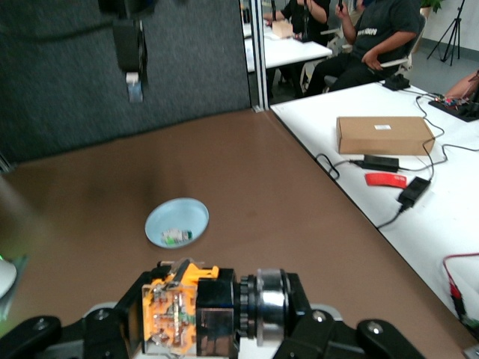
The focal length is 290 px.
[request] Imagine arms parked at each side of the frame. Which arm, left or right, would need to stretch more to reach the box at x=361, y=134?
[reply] Left.
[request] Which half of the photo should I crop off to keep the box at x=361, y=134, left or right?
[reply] Left.
